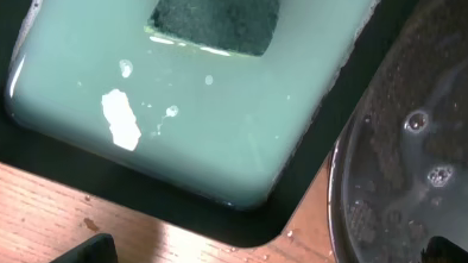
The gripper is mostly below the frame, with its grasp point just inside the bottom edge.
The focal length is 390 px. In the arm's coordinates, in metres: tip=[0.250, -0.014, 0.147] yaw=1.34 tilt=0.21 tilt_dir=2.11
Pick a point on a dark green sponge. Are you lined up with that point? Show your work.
Dark green sponge: pixel (215, 12)
Where the gripper would land: (231, 97)
Error right in the picture ≈ -0.008 m
Error up in the picture ≈ 0.053 m
Picture right, in the arm's axes = (cos(yaw), sin(yaw)) = (cos(1.34), sin(1.34)) = (0.229, 0.973)
Picture up, in the arm's axes = (-sin(yaw), cos(yaw)) = (-0.973, 0.229)
Move = error right × picture right + error up × picture up = -0.008 × (0.229, 0.973) + 0.053 × (-0.973, 0.229) = (-0.053, 0.004) m
Goal = tip + move = (0.250, -0.014) + (-0.053, 0.004) = (0.197, -0.010) m
Distance to move = √((-0.053)² + 0.004²) = 0.053 m
Lined up (within 0.02 m)? 0.053 ≥ 0.02, so no
